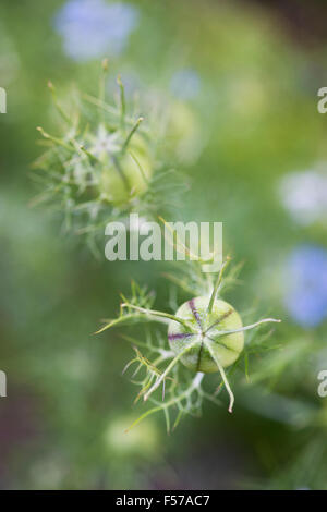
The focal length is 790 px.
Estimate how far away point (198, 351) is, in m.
0.221
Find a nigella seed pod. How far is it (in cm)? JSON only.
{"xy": [206, 334], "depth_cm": 22.0}
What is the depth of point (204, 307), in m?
0.224
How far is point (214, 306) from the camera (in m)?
0.226
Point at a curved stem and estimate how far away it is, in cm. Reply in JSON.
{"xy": [244, 328], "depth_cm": 21.6}
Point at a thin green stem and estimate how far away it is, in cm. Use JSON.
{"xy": [222, 376], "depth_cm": 21.2}
